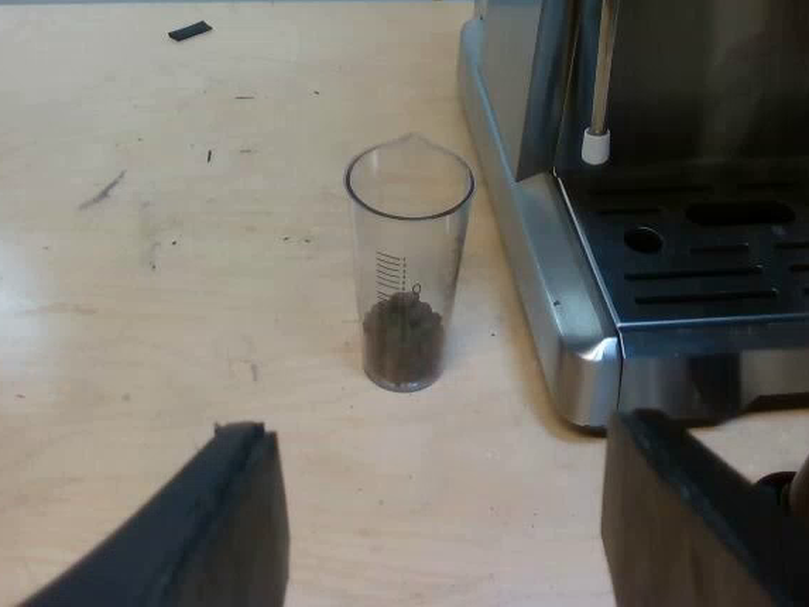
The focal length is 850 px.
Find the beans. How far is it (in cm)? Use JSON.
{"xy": [404, 342], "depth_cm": 38.4}
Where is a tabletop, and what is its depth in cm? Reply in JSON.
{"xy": [129, 284], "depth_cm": 45.5}
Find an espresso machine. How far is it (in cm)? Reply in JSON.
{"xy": [544, 254], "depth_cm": 41.1}
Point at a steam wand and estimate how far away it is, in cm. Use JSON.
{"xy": [603, 58], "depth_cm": 37.9}
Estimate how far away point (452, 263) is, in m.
0.36
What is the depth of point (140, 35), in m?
0.64
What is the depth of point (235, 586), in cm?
9.4
